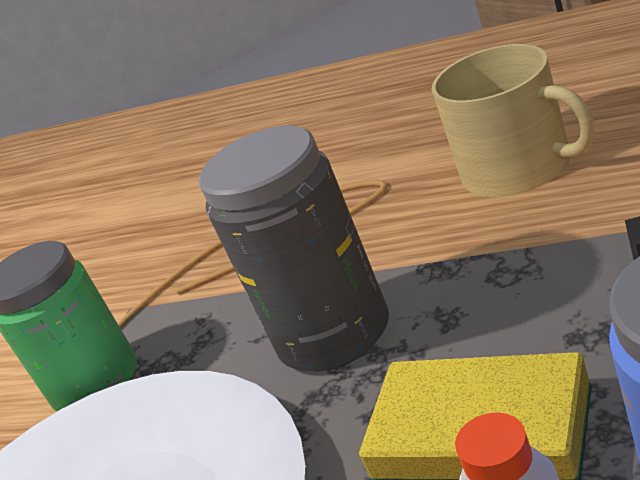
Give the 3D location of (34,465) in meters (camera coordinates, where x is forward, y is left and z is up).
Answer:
(0.629, 0.190, -0.150)

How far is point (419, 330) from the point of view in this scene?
24.62 inches

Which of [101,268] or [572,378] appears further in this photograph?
[101,268]

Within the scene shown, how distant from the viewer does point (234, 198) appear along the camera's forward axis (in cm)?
55.4

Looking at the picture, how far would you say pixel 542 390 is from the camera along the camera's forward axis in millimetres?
503

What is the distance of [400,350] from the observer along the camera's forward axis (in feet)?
2.019

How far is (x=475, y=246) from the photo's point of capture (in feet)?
2.238

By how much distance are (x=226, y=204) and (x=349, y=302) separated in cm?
10.3

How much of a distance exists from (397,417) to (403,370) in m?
0.038

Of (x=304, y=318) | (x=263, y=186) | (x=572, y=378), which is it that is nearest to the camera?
(x=572, y=378)

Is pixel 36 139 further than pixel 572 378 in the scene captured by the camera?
Yes

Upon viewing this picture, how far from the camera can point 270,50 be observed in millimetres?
3824

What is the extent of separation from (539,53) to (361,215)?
0.189m

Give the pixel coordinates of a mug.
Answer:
(510,122)

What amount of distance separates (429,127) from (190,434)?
0.387m

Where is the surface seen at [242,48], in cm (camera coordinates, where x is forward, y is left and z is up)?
(386.5, 31.7, 78.2)

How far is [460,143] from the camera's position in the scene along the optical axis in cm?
71.5

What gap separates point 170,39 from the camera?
3.731 metres

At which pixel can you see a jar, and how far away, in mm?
(61, 325), 640 mm
